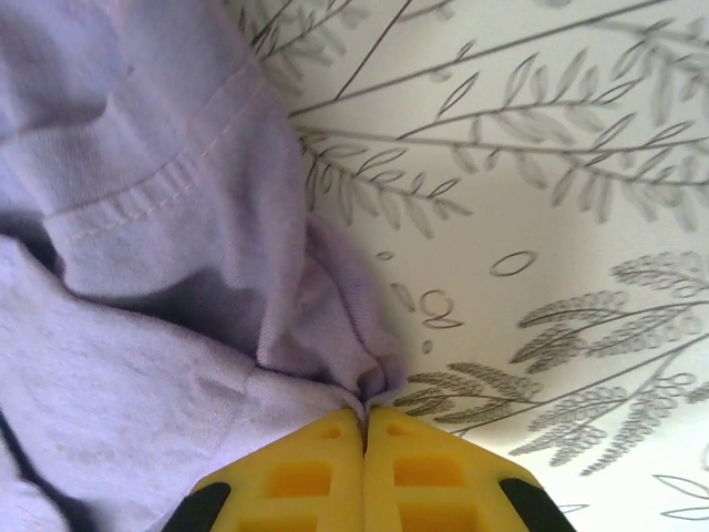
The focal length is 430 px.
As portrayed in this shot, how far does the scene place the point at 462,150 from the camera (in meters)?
0.076

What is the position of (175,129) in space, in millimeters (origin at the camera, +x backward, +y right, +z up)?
(-88, -37, 28)

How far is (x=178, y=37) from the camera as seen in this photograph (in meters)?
0.082

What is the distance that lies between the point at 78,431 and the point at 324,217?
104mm

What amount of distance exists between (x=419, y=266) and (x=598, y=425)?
0.047 metres

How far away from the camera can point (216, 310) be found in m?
0.098

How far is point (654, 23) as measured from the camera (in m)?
0.063

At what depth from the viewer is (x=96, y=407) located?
0.120 meters

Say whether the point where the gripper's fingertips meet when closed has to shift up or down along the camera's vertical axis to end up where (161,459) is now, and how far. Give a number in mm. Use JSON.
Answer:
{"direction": "down", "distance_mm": 18}

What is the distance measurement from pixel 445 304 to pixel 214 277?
0.051 meters

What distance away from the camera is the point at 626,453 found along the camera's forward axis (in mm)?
85

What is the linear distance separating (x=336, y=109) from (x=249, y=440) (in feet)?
0.254

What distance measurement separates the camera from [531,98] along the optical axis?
2.78 inches

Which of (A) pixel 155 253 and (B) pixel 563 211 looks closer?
(B) pixel 563 211

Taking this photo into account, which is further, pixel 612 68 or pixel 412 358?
pixel 412 358

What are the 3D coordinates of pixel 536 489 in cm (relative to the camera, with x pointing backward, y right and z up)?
(-6.0, 2.5, -3.1)

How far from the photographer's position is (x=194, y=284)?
0.098 meters

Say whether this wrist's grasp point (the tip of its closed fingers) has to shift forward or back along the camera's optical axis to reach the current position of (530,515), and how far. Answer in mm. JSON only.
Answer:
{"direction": "back", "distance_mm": 39}

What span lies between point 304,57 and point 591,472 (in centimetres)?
10.0

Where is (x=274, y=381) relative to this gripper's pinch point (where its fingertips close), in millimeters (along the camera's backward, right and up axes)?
(-1, -19, 10)

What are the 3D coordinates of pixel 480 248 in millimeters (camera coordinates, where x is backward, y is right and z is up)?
(-80, 23, 3)

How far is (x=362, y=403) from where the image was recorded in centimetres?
9.3

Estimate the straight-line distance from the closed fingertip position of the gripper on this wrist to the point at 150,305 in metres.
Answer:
0.058

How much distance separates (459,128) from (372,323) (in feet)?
0.136
